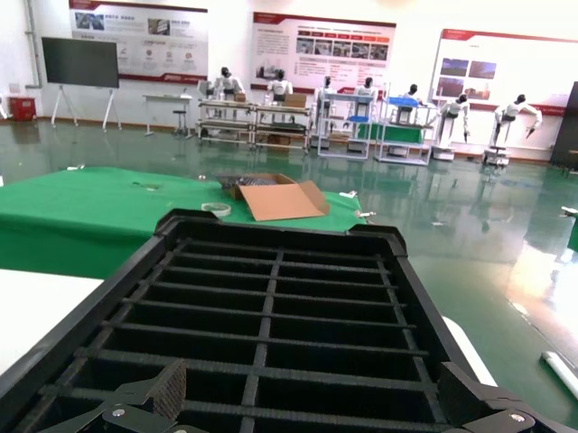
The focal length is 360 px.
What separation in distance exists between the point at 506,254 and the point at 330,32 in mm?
4805

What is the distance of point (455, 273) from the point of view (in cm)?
250.7

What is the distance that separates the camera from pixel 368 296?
41.9 centimetres

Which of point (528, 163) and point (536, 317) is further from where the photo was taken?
point (528, 163)

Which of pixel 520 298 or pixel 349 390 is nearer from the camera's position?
pixel 349 390

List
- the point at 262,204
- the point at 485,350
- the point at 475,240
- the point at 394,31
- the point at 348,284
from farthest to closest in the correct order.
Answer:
1. the point at 394,31
2. the point at 475,240
3. the point at 485,350
4. the point at 262,204
5. the point at 348,284

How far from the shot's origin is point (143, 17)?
593.9 centimetres

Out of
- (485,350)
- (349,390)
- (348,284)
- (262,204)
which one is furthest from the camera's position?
(485,350)

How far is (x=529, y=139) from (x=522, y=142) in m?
0.127

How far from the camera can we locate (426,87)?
5988 mm

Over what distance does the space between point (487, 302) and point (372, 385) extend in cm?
225.3

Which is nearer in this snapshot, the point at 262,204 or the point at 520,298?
the point at 262,204

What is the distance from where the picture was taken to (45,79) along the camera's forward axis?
6.277 m

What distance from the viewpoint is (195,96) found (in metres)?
6.285

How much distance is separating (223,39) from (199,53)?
49.3 centimetres

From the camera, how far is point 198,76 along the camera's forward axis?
20.558 feet

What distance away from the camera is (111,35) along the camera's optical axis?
605.9 cm

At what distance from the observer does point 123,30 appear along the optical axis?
601.7cm

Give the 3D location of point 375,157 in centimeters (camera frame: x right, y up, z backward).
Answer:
(143.2, 104.4, -601.7)

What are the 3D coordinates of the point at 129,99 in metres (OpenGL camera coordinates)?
(-2.952, 2.182, -6.431)

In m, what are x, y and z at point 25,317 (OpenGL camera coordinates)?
(-0.368, -0.138, -0.485)

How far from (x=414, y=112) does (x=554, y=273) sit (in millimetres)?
3673

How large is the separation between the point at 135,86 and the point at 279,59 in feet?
8.711
